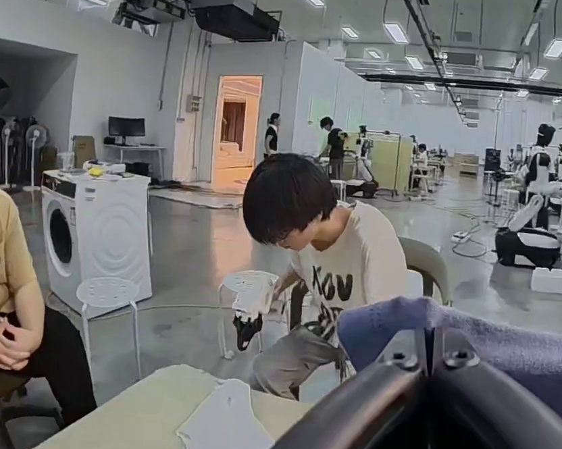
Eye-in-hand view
Question: Pixel (x=377, y=125) is further than pixel (x=186, y=255) by how much? Answer in a sentence.
Answer: The camera's distance to pixel (x=377, y=125) is greater than its distance to pixel (x=186, y=255) by 3.37 m.

Question: How far is pixel (x=303, y=93) from me, looking through this camera? Answer in a sentence.
Answer: The picture puts pixel (x=303, y=93) at a depth of 6.70 m.

Question: how much further is pixel (x=541, y=23) than pixel (x=193, y=410) from the cam
Answer in a sentence.
Answer: Pixel (x=541, y=23) sits deeper in the scene than pixel (x=193, y=410), by 4.05 m.

Question: Where along the depth axis is pixel (x=199, y=433), counting from the camera? Answer in a sentence.
Answer: From the viewpoint of this photo, pixel (x=199, y=433) is 0.89 m away.

